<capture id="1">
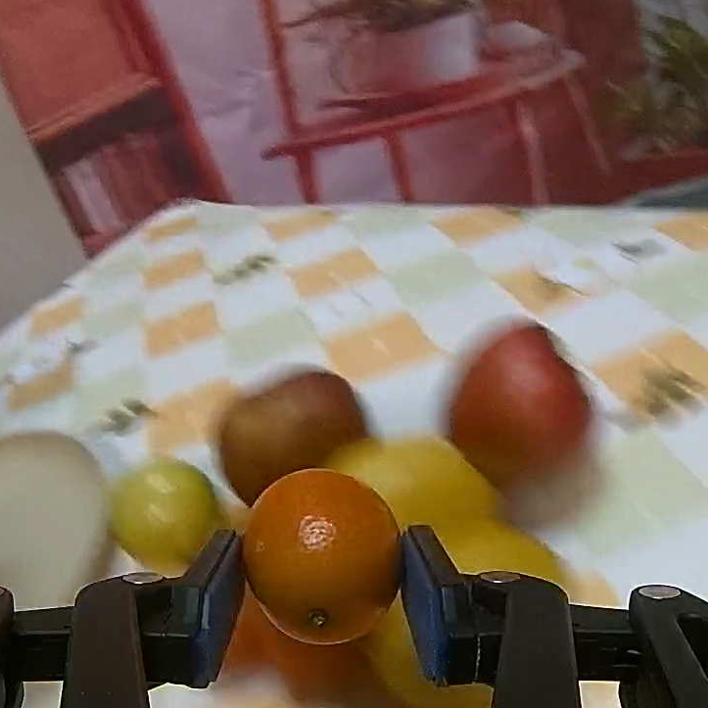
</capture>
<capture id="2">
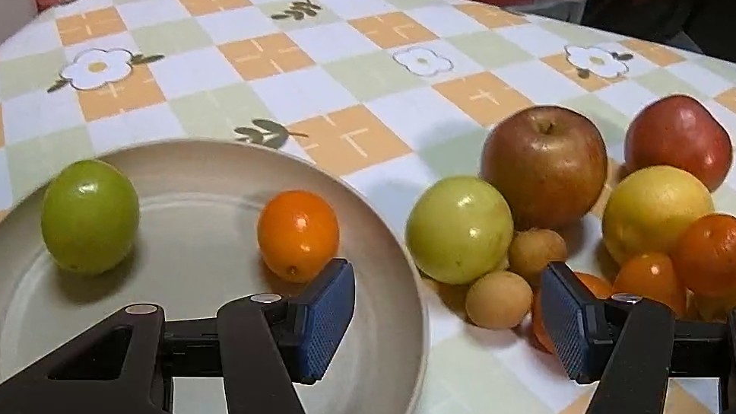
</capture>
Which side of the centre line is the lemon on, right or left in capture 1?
left
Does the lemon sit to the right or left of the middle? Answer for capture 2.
right
